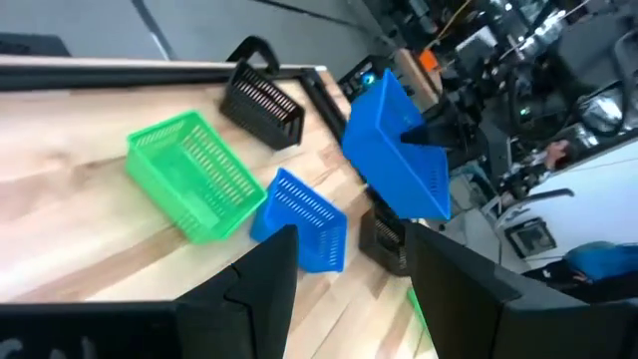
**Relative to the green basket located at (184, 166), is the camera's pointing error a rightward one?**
Yes.

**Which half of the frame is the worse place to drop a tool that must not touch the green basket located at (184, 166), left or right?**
Left.

